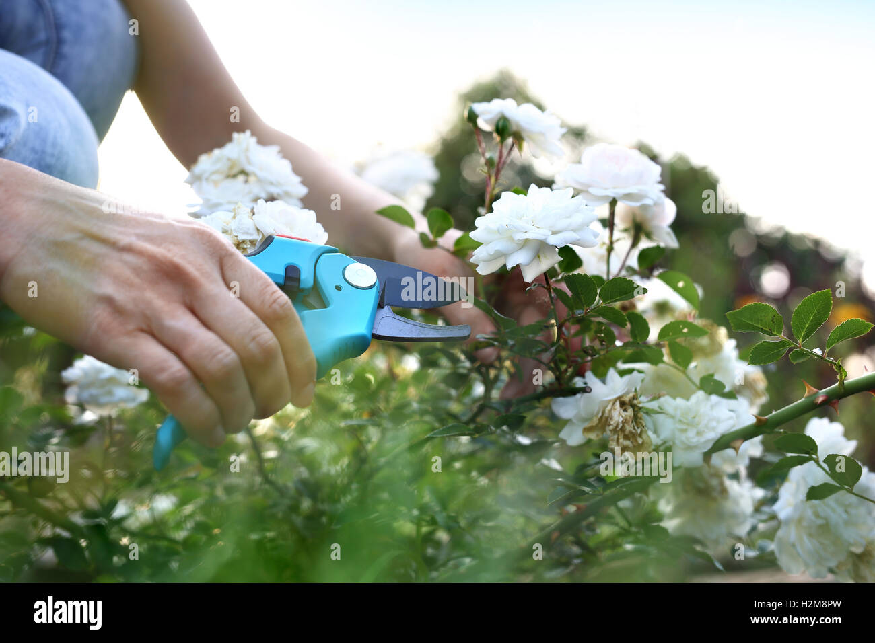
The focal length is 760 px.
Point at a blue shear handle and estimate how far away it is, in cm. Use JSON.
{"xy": [318, 323], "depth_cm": 39.9}
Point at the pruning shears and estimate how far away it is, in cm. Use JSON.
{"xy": [342, 308], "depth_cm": 40.4}
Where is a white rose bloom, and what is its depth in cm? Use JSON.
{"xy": [531, 230], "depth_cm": 39.5}
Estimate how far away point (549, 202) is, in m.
0.409
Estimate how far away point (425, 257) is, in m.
0.522
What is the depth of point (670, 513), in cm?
52.2
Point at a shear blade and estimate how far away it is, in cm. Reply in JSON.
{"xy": [413, 285], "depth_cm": 43.6}
